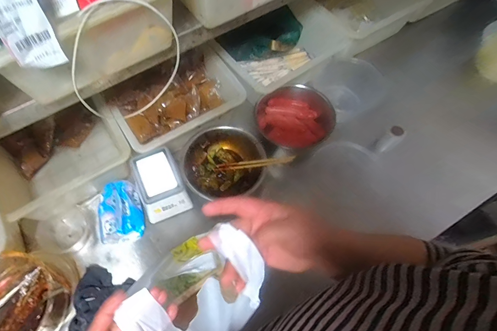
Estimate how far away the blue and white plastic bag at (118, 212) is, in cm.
64.2
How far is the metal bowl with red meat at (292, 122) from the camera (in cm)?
69.8
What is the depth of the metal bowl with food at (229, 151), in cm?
68.1
